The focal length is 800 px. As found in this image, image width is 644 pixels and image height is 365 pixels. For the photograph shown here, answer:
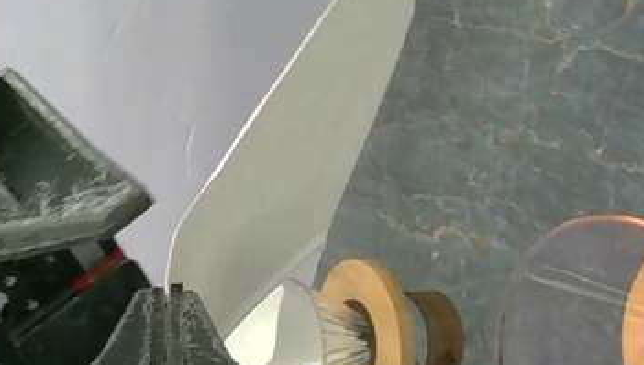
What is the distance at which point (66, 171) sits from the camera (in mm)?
189

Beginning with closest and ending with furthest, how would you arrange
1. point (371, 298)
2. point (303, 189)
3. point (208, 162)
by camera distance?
point (303, 189), point (371, 298), point (208, 162)

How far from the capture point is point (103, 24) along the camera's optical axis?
766 millimetres

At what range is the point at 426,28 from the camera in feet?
2.540

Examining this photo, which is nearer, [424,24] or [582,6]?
[582,6]

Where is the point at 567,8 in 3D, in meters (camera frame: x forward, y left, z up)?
(0.619, -0.174, 0.126)

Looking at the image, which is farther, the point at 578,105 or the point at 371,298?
the point at 578,105

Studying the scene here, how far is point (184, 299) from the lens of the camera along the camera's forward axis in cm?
13.5

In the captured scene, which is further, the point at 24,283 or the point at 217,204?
the point at 24,283

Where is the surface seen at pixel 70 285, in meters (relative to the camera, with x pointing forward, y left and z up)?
(0.262, 0.086, -0.035)

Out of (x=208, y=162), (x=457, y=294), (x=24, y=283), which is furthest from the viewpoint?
(x=208, y=162)

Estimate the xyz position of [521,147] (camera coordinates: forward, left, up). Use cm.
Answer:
(66.0, -15.2, 2.7)

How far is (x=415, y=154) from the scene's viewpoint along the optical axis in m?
0.787

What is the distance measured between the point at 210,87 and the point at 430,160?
248mm

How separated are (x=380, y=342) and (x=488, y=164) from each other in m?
0.206

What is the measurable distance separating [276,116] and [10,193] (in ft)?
0.242

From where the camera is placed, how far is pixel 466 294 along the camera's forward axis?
2.341 feet

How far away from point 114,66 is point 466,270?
39.4 centimetres

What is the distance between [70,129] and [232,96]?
0.673 metres

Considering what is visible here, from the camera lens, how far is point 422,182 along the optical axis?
774 millimetres

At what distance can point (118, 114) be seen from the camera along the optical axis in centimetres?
82.0

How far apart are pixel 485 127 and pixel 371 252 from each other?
21.1 centimetres

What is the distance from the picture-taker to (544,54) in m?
0.641
